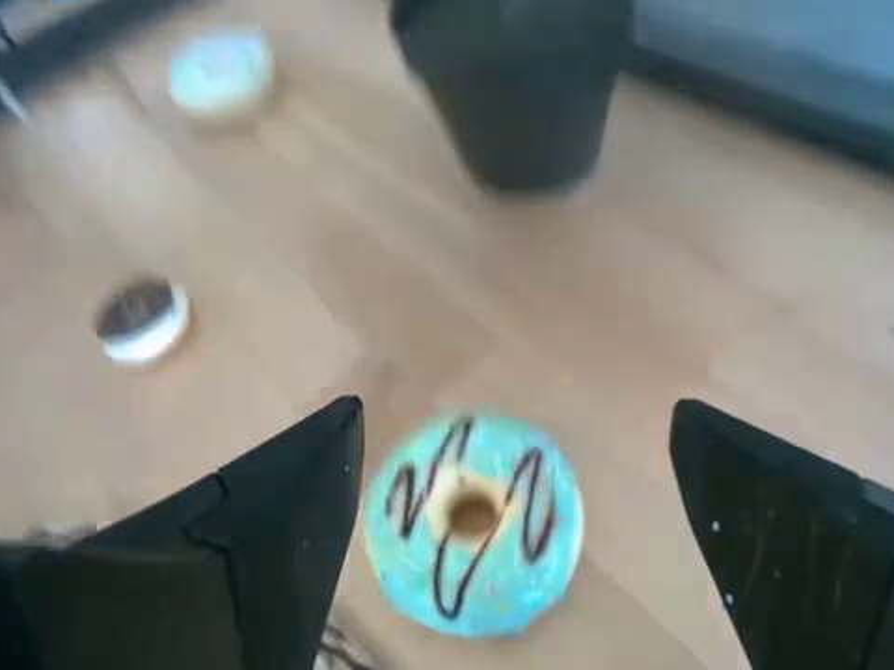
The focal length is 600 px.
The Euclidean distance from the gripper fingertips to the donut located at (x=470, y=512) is 0.119 meters.
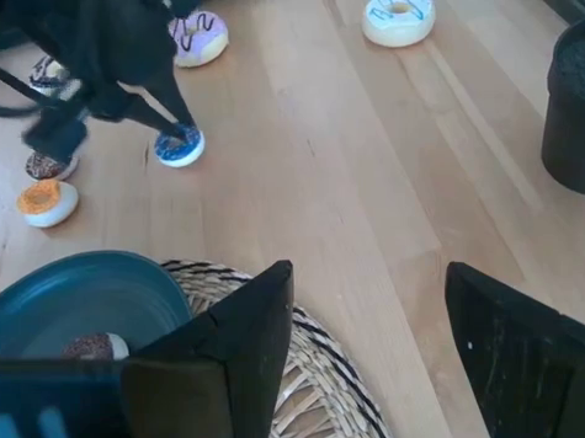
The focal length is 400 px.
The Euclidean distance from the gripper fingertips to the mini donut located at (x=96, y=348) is 0.251 meters.
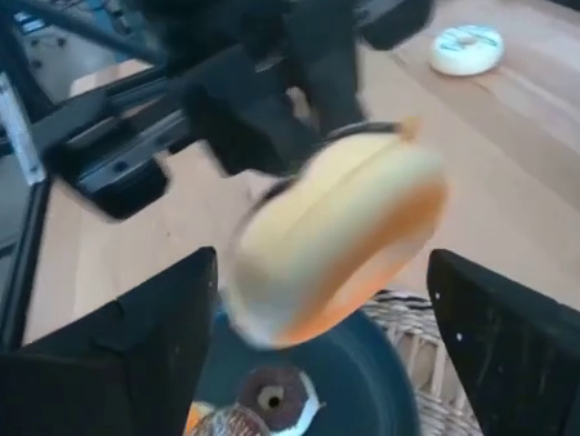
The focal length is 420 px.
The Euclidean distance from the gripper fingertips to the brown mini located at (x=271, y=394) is 0.177 meters.
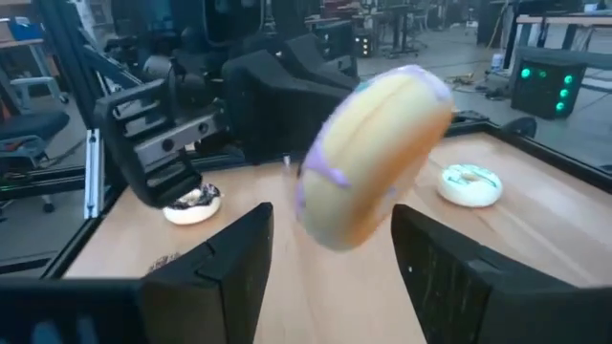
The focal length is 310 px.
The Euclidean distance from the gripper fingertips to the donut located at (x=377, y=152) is 0.032 meters.
